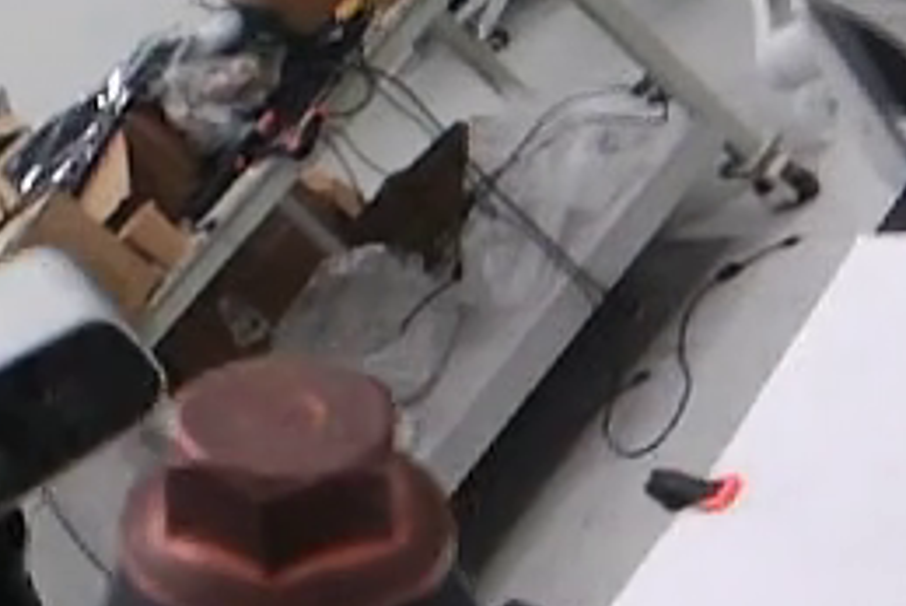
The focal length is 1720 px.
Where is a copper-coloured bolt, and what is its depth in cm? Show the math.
Pixel: (288, 516)
Edges: (134, 493), (442, 493)
Apparent span = 442 - 134 = 308 px
Real span ≈ 1.8 cm
Depth = focal length · real span / apparent span = 1720 · 1.8 / 308 = 10.1 cm
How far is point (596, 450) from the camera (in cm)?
235.7
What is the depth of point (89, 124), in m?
2.610
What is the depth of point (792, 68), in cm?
154.6
